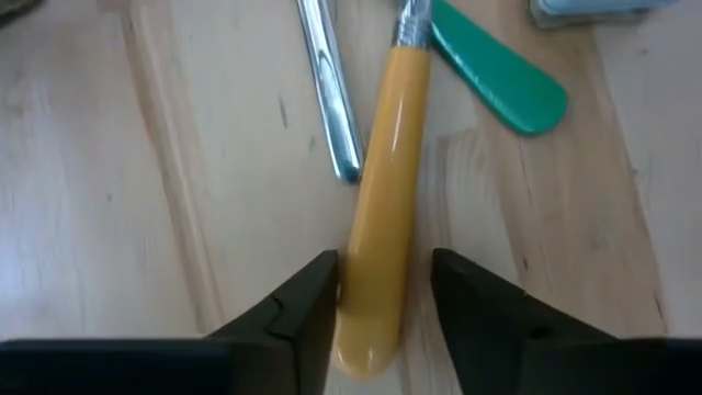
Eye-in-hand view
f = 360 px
tool tip to the orange-handled utensil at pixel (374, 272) ... 1.9 cm
